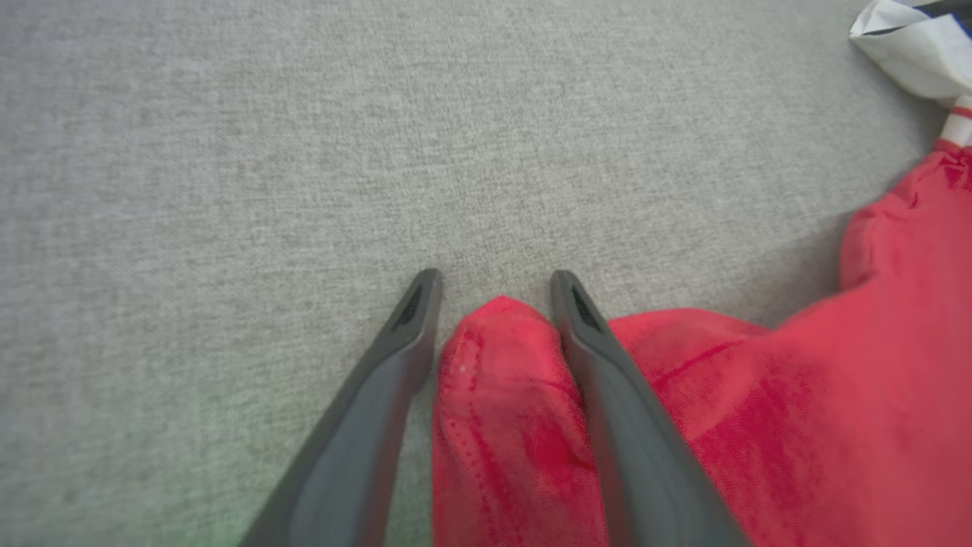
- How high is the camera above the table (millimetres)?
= 89
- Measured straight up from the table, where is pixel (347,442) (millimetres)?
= 19
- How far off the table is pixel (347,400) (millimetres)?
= 16
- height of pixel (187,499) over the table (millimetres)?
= 0
